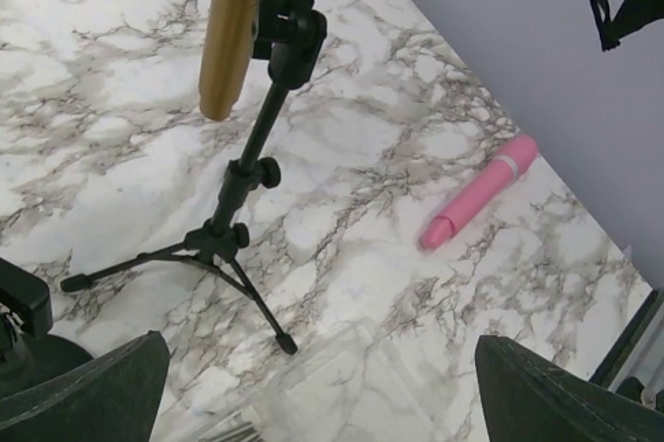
> How far is the clip stand at (25, 357) laterally from where the fingertips are in centimetres?
15.3 centimetres left
> Advance the TCP 40 centimetres along its approach direction: would it remain short of the tripod at (290, 36)? Write 1 for yes and 0 for no.
0
> Tell me the sideways distance I'd have to cover to line up with the tripod at (290, 36). In centimetres, please.
2.0 centimetres left
